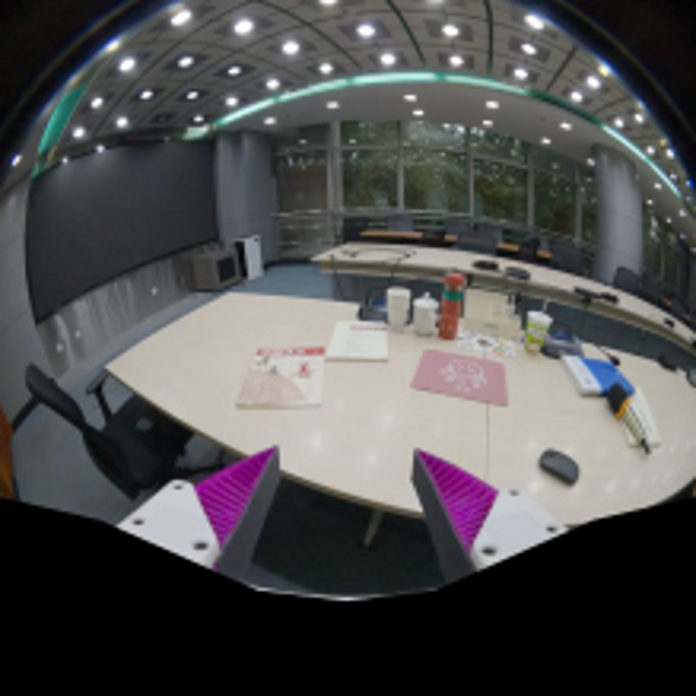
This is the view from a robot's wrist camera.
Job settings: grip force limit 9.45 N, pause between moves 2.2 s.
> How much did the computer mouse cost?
Can't tell from the photo
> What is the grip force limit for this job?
The grip force limit is 9.45 N.
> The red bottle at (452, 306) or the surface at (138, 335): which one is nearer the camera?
Looks like the red bottle at (452, 306).
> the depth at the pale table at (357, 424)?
Approximately 59 cm.
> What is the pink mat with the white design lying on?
The pale table
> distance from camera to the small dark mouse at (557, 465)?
Somewhere near 40 cm.
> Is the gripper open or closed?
Open
